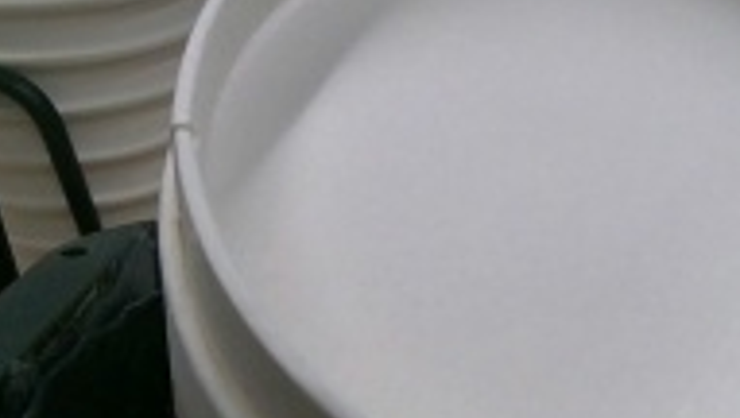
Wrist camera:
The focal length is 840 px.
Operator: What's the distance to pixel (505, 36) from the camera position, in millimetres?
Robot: 85
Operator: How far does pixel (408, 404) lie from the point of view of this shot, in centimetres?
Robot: 6.5
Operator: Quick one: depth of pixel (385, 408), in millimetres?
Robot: 64
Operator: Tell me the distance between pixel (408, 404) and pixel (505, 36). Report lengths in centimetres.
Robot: 4.0
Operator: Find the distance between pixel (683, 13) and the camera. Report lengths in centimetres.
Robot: 8.8
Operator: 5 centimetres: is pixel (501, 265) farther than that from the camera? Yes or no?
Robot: yes
